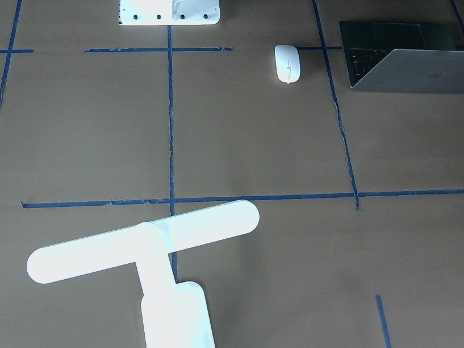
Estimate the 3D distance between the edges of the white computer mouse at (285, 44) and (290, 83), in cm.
10.5
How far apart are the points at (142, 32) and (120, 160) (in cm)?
35.8
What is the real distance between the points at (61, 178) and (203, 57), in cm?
45.3
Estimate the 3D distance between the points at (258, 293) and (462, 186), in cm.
52.6
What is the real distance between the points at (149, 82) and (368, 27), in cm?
60.5
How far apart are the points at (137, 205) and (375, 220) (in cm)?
50.8
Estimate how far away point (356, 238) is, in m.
0.818
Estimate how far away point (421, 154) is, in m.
0.908
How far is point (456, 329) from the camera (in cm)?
75.6
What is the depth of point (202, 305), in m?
0.736
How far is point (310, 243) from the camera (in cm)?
81.0
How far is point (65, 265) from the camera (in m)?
0.446
